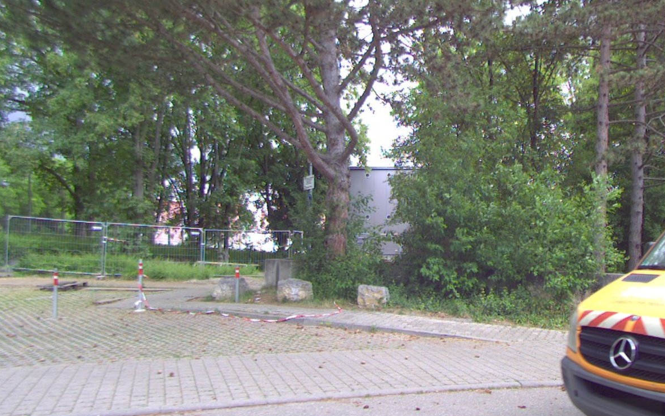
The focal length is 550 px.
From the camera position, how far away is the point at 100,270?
70.3ft

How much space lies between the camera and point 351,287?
1289cm

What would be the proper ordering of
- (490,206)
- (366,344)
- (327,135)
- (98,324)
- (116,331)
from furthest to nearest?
(327,135)
(490,206)
(98,324)
(116,331)
(366,344)

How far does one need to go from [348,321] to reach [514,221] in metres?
4.54

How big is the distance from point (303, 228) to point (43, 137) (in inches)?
482

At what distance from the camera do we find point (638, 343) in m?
3.83

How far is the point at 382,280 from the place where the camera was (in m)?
13.9

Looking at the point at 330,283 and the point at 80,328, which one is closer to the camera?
the point at 80,328

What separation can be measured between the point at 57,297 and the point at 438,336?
923 centimetres

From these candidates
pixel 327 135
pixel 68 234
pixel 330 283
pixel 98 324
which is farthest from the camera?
pixel 68 234

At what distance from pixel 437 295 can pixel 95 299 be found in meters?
7.85

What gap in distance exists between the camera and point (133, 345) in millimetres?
8350

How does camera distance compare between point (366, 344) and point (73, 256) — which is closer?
point (366, 344)

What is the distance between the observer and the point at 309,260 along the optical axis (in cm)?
1426

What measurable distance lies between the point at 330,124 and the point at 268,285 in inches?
176

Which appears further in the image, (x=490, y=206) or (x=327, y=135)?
(x=327, y=135)

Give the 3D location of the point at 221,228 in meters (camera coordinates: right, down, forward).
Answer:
(-5.98, 1.10, 31.47)

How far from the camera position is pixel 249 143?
38.8m

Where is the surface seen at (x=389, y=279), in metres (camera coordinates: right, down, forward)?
(1.40, 1.66, 13.22)

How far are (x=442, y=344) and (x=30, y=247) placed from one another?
19.4 m

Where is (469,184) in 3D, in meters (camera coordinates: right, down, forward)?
(3.32, -0.55, 13.18)

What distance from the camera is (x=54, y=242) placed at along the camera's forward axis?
24.3 m

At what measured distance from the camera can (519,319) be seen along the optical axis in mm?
10517
